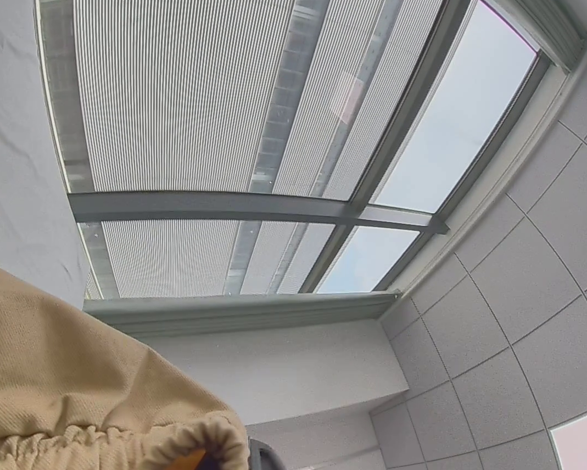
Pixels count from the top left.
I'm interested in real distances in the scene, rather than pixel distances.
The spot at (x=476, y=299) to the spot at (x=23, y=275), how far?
8.6 ft
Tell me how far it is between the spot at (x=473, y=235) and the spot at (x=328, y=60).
5.3 ft
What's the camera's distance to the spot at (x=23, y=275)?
2.0 ft
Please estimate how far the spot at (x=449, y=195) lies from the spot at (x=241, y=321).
6.3 ft
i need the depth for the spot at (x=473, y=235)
6.8 ft
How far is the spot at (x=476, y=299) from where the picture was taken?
6.6 ft
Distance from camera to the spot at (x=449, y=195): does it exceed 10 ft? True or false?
false
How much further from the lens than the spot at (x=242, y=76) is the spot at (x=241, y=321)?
3.2 ft
